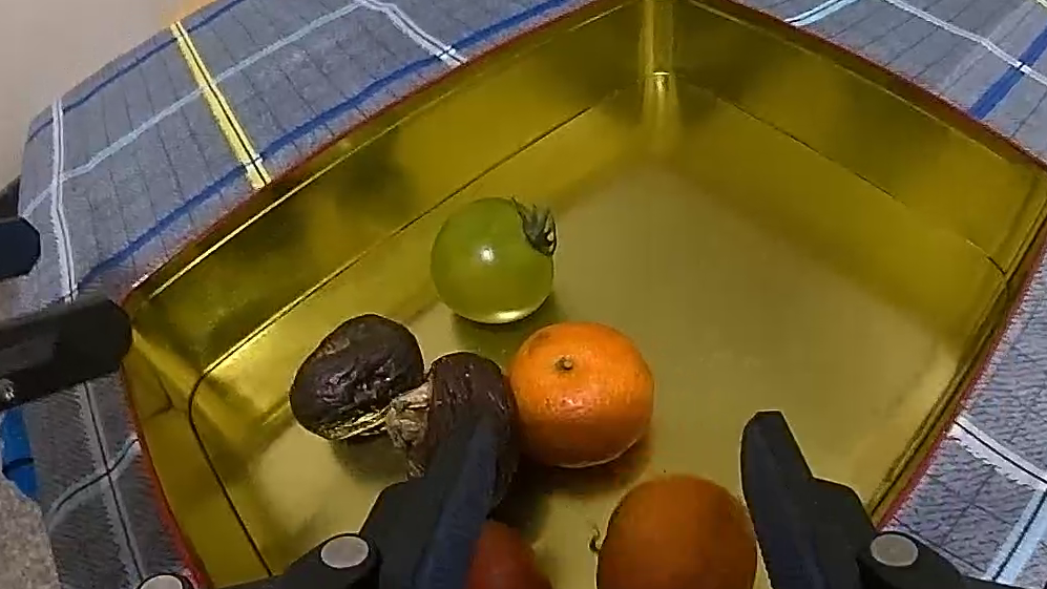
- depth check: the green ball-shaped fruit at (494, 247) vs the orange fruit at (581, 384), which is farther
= green ball-shaped fruit
